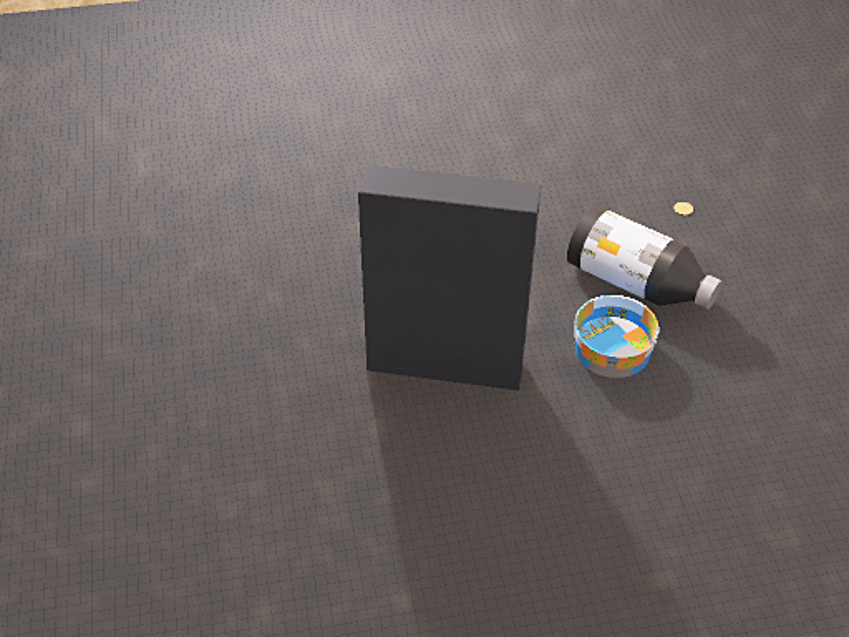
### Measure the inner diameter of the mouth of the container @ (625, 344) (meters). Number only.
0.07

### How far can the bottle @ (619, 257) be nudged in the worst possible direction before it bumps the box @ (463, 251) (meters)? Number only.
0.12

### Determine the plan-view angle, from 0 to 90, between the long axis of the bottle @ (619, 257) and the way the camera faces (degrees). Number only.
55

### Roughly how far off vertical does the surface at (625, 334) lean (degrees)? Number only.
90

